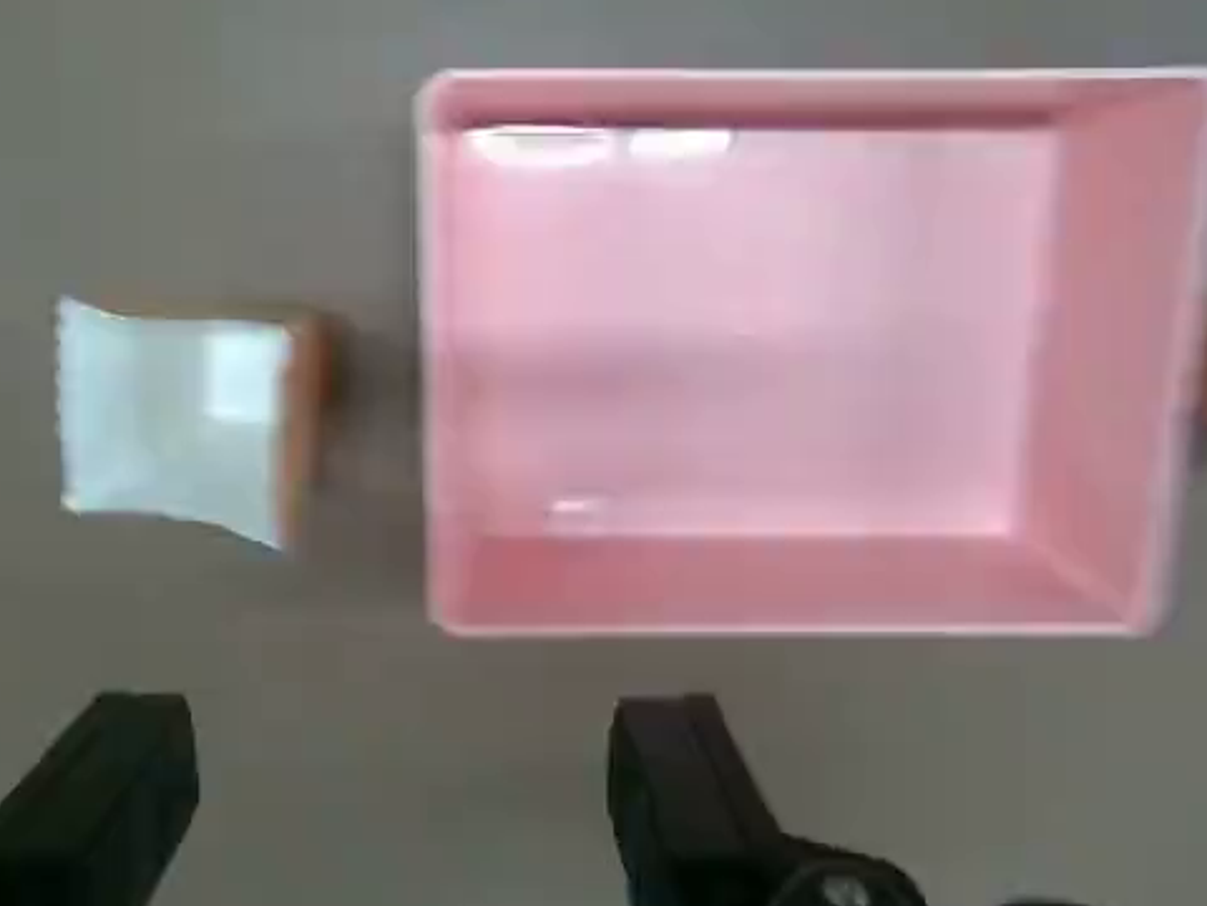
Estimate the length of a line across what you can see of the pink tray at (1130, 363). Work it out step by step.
True size ≈ 32.4 cm
Opposite edges: (424, 354), (1198, 352)
Apparent size = √((1198 − 424)² + (354 − 352)²) = 774 px
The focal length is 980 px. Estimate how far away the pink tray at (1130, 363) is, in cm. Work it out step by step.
Distance from the camera = focal length × true size ÷ apparent size = 980 × 32.4 ÷ 774 = 41.0 cm
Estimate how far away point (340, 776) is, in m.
0.56
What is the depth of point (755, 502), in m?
0.52
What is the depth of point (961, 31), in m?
0.47
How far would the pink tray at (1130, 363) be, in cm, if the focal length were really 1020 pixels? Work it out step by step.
Distance from the camera = focal length × true size ÷ apparent size = 1020 × 32.4 ÷ 774 = 42.7 cm
